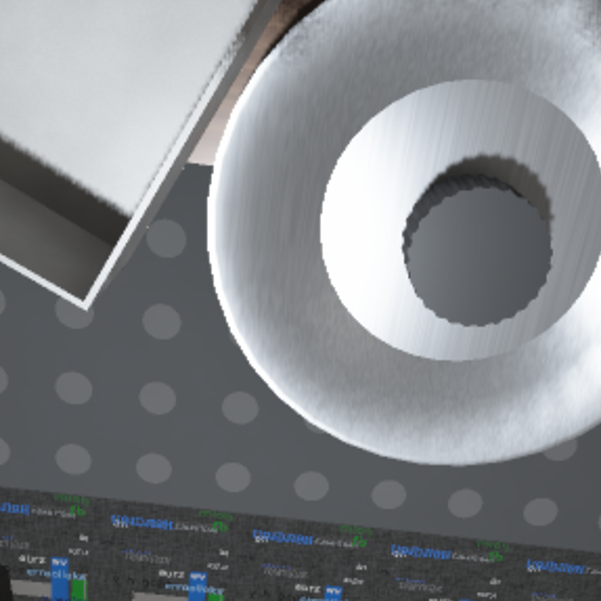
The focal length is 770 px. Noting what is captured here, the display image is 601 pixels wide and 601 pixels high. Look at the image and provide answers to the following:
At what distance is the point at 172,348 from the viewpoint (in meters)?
0.36

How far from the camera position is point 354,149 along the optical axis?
0.32 m

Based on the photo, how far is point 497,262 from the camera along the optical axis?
0.30 m

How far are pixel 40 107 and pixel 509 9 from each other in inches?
7.38

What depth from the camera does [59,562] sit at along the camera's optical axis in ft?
4.78

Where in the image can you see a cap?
(476, 250)

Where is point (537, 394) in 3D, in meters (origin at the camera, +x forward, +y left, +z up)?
(0.345, -0.108, -0.043)

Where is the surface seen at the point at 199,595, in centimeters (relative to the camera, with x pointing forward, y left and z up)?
(147.5, 19.5, -57.2)

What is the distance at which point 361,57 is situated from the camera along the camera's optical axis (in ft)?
0.98

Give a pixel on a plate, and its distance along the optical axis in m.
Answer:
(428, 114), 0.314 m

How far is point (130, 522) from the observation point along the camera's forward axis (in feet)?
4.67

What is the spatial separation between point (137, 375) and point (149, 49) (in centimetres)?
14.5

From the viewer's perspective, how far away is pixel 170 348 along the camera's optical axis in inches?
14.10

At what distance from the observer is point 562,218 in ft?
1.07
